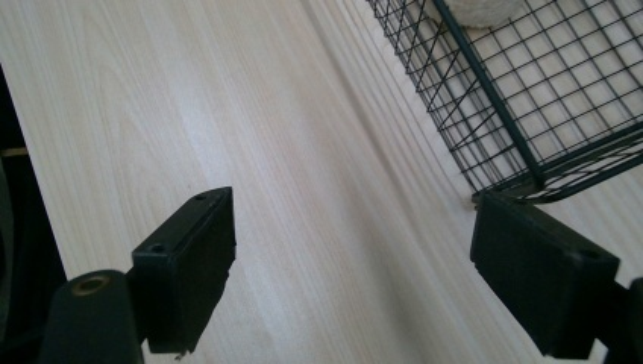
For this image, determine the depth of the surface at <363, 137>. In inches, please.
7.6 in

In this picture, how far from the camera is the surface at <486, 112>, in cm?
18.5 cm

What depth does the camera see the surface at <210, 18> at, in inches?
8.5 in

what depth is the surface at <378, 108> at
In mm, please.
194 mm

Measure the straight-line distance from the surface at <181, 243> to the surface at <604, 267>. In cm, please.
8.2 cm

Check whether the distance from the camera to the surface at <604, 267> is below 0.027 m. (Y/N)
N

